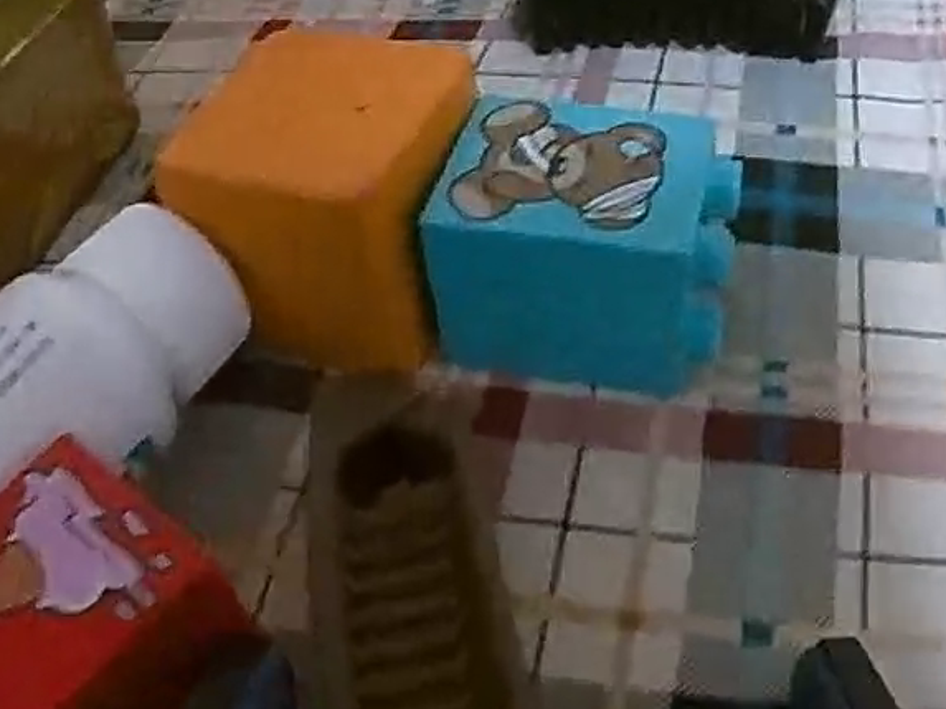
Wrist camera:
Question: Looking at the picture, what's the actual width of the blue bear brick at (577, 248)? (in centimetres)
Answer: ~4.4 cm.

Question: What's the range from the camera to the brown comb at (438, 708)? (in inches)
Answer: ~4.5 in.

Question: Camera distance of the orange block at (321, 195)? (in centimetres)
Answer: ~13.6 cm.

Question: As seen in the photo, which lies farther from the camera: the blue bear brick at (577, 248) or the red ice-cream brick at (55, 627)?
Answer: The blue bear brick.

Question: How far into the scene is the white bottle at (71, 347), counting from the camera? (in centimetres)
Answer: ~12.7 cm.

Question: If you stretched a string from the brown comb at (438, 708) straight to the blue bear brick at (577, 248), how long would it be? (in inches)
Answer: ~2.5 in.

